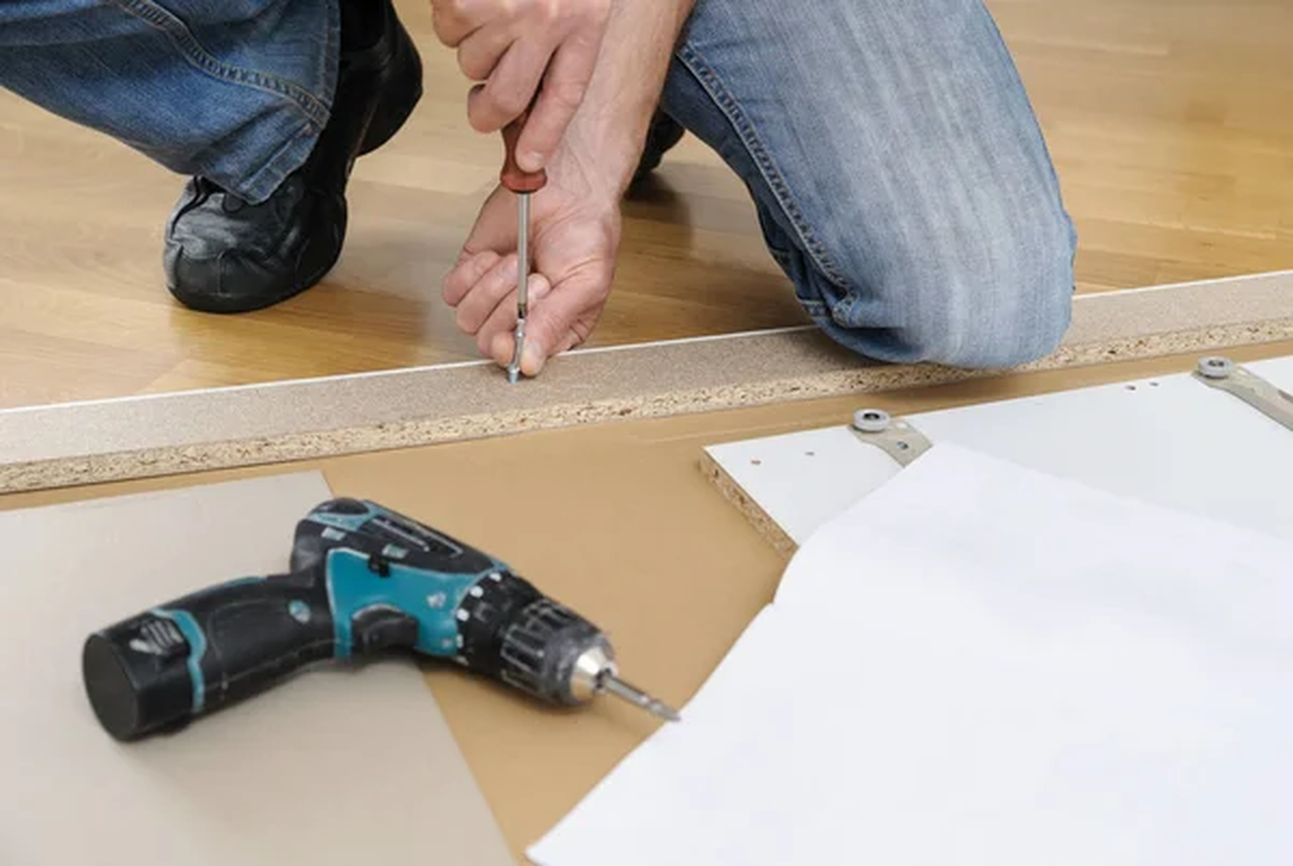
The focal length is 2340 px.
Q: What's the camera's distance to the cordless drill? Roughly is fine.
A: 1.2 meters
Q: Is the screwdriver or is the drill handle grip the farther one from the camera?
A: the screwdriver
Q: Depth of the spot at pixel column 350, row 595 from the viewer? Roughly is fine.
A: 1.2 meters
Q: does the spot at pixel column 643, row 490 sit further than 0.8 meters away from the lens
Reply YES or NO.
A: YES
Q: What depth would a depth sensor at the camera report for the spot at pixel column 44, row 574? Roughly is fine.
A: 1.3 meters
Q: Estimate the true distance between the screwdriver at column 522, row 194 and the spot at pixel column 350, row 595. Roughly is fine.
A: 0.3 meters
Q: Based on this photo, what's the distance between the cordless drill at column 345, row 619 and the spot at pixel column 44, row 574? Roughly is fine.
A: 0.2 meters
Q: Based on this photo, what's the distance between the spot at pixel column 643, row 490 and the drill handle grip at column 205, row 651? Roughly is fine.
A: 0.3 meters
